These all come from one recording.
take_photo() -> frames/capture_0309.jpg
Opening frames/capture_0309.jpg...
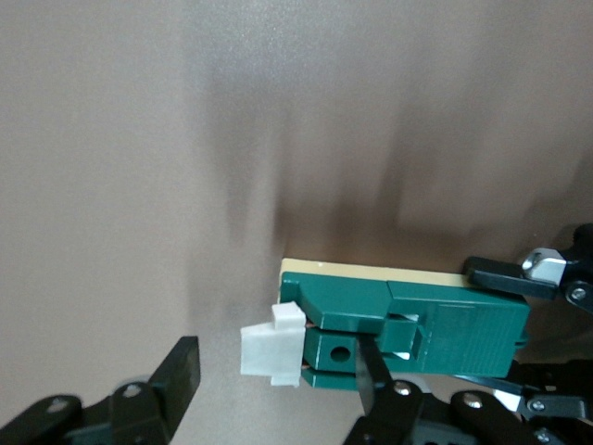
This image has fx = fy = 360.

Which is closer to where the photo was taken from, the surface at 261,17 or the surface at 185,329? the surface at 261,17
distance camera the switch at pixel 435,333 17.0 cm
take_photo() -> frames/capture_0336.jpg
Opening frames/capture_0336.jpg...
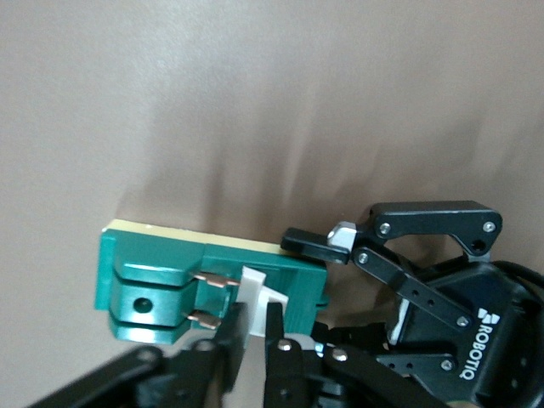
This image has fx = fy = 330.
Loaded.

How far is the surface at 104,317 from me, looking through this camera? 19.9 cm
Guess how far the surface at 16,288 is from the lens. 18.7 cm
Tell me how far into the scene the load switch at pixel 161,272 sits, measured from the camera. 14.7 cm
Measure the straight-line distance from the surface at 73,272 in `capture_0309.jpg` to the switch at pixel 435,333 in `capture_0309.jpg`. 19.5 cm
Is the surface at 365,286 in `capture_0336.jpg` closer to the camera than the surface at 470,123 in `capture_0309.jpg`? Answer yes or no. no
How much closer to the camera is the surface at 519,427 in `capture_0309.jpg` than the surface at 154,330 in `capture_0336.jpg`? 6.0 cm
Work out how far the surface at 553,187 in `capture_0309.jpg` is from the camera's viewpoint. 18.1 cm
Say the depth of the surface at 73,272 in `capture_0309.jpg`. 19.8 cm
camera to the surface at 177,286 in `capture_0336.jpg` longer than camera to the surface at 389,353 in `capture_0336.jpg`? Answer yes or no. no
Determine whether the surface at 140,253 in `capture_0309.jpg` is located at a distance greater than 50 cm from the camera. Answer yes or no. no
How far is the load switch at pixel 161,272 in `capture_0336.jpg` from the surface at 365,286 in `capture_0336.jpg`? 13.6 cm
